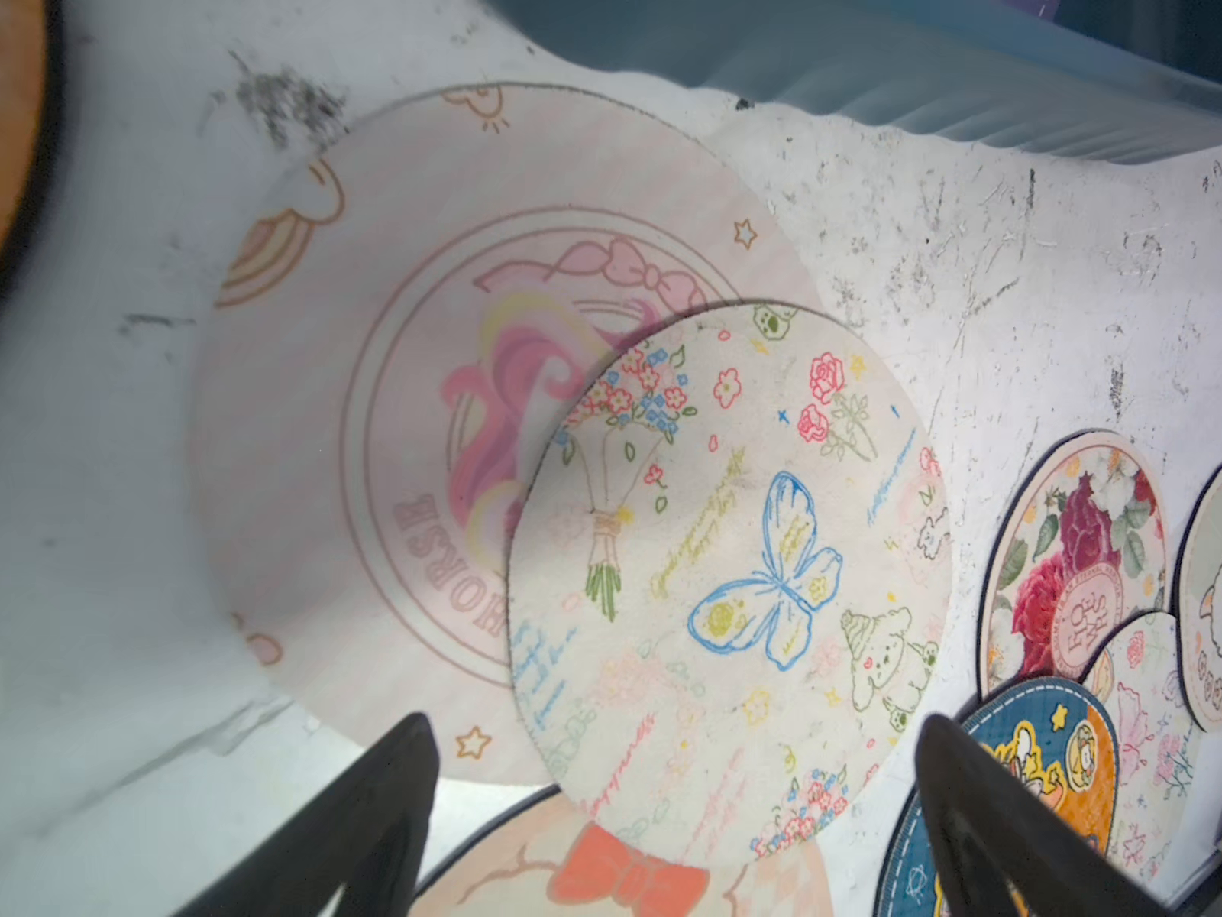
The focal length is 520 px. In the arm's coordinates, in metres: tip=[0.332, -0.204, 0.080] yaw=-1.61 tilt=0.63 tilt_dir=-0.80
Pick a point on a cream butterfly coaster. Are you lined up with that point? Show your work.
Cream butterfly coaster: at (731, 570)
Going straight down, the gripper lands at: (593, 630)
Error right in the image ≈ 0.047 m
Error up in the image ≈ 0.011 m
Image right, in the arm's axes = (cos(yaw), sin(yaw)) = (cos(-1.61), sin(-1.61)) = (-0.039, -0.999)
Image up, in the arm's axes = (-sin(yaw), cos(yaw)) = (0.999, -0.039)
Move = error right × image right + error up × image up = 0.047 × (-0.039, -0.999) + 0.011 × (0.999, -0.039) = (0.009, -0.047) m
Goal = tip + move = (0.332, -0.204) + (0.009, -0.047) = (0.341, -0.251) m
Distance to move = √(0.009² + (-0.047)²) = 0.048 m
Lined up (within 0.02 m)? 0.048 ≥ 0.02, so no
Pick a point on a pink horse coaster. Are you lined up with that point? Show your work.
Pink horse coaster: at (439, 357)
Going straight down, the gripper lands at: (593, 630)
Error right in the image ≈ -0.040 m
Error up in the image ≈ 0.071 m
Image right, in the arm's axes = (cos(yaw), sin(yaw)) = (cos(-1.61), sin(-1.61)) = (-0.039, -0.999)
Image up, in the arm's axes = (-sin(yaw), cos(yaw)) = (0.999, -0.039)
Move = error right × image right + error up × image up = -0.040 × (-0.039, -0.999) + 0.071 × (0.999, -0.039) = (0.072, 0.037) m
Goal = tip + move = (0.332, -0.204) + (0.072, 0.037) = (0.404, -0.167) m
Distance to move = √(0.072² + 0.037²) = 0.081 m
Lined up (within 0.02 m)? 0.081 ≥ 0.02, so no
